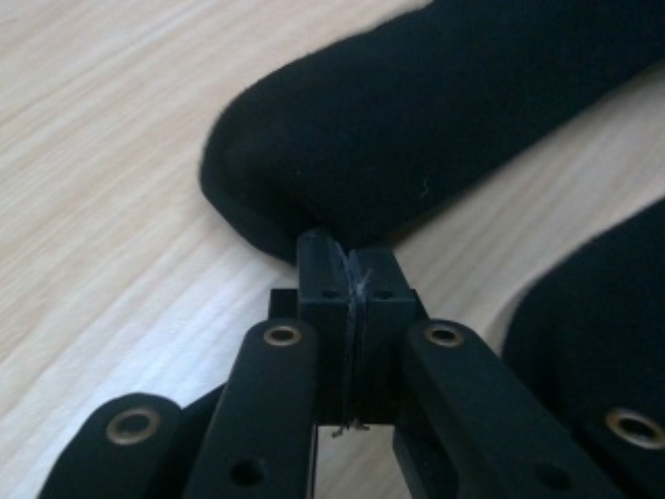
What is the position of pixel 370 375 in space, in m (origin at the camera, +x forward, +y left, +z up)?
(0.081, -0.007, -0.022)

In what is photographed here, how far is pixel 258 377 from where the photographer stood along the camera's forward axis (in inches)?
2.47

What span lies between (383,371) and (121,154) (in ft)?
0.407

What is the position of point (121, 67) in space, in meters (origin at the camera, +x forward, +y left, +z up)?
(0.176, 0.086, 0.074)

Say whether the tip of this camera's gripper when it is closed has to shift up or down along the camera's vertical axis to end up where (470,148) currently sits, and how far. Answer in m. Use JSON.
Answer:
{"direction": "up", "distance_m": 0.034}

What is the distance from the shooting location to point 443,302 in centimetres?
12.0

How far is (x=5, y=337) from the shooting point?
0.125m

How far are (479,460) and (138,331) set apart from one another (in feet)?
0.328

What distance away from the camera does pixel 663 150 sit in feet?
0.445

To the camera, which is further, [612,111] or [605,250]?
[612,111]

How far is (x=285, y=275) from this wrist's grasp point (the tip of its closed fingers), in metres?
0.012

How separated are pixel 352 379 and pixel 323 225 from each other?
40mm

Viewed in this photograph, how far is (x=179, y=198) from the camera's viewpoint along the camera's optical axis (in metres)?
0.143

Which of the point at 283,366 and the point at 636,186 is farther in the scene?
the point at 636,186

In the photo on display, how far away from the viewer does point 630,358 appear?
88mm

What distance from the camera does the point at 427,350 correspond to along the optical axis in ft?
0.234

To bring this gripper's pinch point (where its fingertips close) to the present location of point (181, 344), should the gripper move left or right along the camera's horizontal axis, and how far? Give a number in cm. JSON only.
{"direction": "left", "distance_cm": 4.1}

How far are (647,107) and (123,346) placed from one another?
16.9cm

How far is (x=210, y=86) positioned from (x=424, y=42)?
77mm

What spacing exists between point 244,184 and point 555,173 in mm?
89

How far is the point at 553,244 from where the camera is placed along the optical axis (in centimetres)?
12.5

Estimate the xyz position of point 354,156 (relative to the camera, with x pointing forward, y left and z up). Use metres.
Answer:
(0.115, -0.005, 0.023)

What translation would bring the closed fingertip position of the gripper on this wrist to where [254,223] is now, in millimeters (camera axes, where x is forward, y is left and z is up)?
(2, 20, 14)

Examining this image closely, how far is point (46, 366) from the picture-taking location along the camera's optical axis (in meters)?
0.120

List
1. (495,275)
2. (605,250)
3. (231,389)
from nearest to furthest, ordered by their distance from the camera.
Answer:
1. (231,389)
2. (605,250)
3. (495,275)

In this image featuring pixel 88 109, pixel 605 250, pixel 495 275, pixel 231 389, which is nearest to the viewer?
pixel 231 389

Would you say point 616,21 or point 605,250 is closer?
point 605,250
